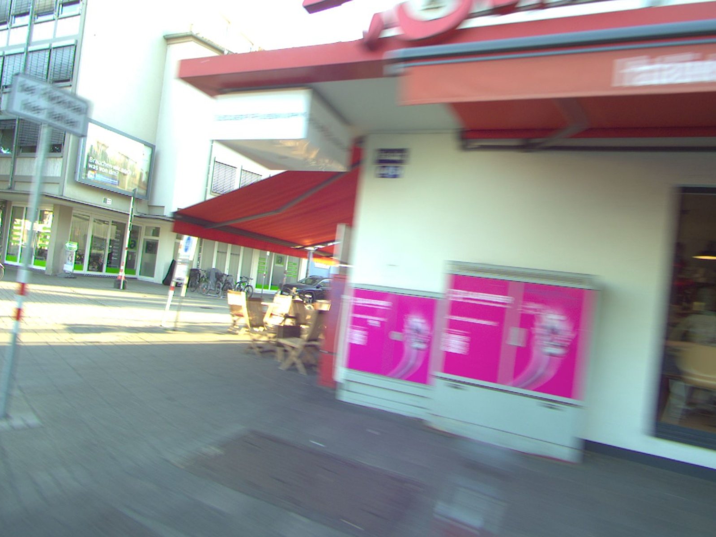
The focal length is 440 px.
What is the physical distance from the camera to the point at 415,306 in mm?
4953

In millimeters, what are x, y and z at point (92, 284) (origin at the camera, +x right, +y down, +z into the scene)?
(-11255, 666, 18287)

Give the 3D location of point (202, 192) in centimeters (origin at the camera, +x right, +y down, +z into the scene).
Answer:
(-838, -394, 2358)

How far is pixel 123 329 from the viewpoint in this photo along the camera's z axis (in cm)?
866

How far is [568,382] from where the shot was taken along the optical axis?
13.9ft

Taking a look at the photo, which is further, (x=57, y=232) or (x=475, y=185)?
(x=57, y=232)

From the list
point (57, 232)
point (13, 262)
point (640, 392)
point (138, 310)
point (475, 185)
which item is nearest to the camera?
point (640, 392)

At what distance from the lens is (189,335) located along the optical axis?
894 centimetres

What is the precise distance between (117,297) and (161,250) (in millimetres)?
7019

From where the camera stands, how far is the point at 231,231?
8548mm

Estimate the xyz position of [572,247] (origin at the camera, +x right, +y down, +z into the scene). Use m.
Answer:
(2.28, -0.21, 4.79)

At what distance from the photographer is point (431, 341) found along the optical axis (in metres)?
4.88

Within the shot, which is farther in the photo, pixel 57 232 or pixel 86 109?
pixel 57 232

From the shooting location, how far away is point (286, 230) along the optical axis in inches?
364

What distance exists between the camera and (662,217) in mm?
4515

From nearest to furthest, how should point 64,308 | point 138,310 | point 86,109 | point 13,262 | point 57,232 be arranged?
point 86,109 → point 64,308 → point 138,310 → point 57,232 → point 13,262

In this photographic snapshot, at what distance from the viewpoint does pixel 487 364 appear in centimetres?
451

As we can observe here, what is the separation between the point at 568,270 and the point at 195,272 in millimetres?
21010

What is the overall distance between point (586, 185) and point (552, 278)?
1.15 meters

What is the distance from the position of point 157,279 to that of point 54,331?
15757 mm

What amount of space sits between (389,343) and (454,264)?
3.82ft

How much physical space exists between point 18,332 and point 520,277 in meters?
7.57

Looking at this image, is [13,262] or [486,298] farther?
[13,262]
